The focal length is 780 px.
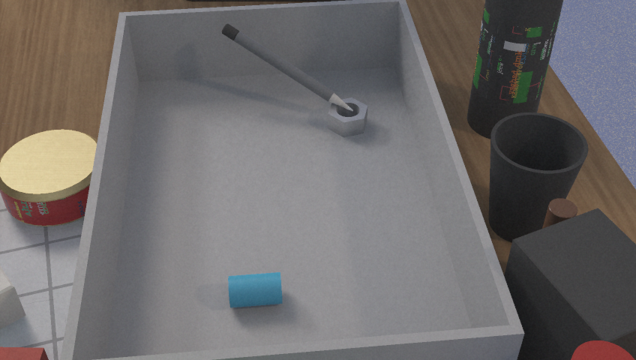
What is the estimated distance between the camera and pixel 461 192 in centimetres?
53.8

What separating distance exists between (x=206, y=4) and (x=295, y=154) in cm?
27.7

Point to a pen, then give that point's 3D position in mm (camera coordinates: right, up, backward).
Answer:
[283, 65], at (-31, 100, -686)

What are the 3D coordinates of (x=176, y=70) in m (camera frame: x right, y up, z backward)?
(-0.134, 0.104, -0.745)

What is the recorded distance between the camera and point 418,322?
21.24 inches

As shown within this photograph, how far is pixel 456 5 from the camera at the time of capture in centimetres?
85.9

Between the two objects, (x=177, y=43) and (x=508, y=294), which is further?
(x=177, y=43)

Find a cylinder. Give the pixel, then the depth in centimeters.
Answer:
(255, 289), 53.6 centimeters

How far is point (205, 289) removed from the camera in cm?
56.2

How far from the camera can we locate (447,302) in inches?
21.74

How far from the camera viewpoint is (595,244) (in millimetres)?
472

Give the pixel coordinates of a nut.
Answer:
(347, 118)

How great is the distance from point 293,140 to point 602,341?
1.216 ft

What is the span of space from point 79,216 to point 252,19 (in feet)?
0.787

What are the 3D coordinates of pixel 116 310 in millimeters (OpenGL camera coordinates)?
(-141, -91, -548)

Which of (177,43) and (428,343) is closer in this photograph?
(428,343)

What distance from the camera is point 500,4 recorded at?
60.8 centimetres

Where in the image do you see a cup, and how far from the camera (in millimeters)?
[523,185], 548 millimeters

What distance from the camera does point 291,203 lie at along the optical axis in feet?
2.055

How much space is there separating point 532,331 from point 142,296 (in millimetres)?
267
